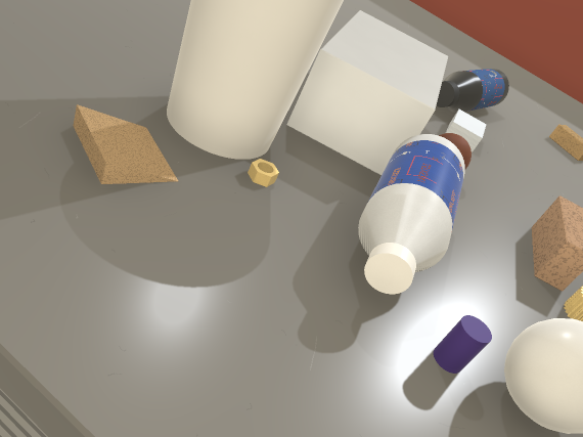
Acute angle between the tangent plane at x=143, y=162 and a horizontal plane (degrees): 18°
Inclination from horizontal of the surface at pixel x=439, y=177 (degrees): 7°
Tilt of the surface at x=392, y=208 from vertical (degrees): 41°
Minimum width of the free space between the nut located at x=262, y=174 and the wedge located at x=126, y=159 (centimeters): 6.0 cm
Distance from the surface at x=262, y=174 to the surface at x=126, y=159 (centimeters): 10.1 cm
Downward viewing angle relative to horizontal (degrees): 35°
